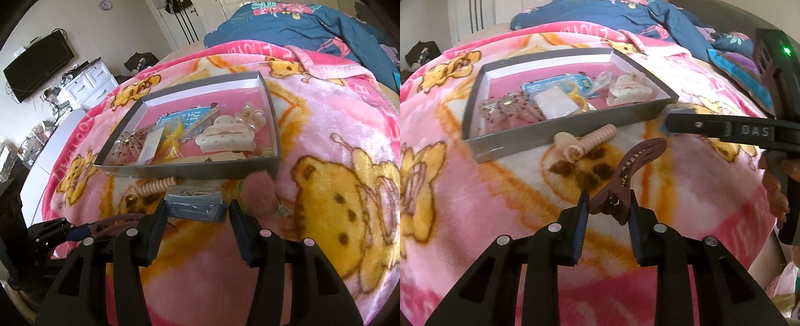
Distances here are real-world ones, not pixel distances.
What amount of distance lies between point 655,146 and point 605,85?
5.51 inches

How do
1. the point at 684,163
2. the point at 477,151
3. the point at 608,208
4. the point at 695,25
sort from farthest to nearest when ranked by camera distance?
1. the point at 695,25
2. the point at 684,163
3. the point at 477,151
4. the point at 608,208

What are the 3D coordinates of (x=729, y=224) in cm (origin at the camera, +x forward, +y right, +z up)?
(14.6, 14.7, -7.3)

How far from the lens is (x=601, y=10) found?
1.359 feet

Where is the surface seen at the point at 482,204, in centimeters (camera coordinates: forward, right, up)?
(13.4, -11.4, -4.2)

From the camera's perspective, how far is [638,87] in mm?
248

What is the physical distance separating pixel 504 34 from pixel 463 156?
0.55 meters

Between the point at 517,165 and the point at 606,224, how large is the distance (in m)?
0.11

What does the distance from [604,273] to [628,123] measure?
0.606 feet

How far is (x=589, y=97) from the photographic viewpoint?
25.4 centimetres

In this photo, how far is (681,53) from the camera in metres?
0.48

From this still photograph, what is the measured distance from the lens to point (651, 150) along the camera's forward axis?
0.14 m

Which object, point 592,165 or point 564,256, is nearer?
point 564,256

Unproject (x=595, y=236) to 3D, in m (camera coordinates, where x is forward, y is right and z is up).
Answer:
(0.134, -0.004, -0.062)

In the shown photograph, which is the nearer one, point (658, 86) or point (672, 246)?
point (672, 246)

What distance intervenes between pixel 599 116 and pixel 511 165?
11.3 centimetres

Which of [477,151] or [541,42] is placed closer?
[477,151]

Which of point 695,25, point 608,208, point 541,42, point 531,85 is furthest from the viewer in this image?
point 695,25

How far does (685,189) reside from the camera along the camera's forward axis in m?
0.17

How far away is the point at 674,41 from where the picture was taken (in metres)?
0.54

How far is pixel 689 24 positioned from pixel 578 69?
592 mm

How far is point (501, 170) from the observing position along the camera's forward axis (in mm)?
163

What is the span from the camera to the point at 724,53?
48.9cm
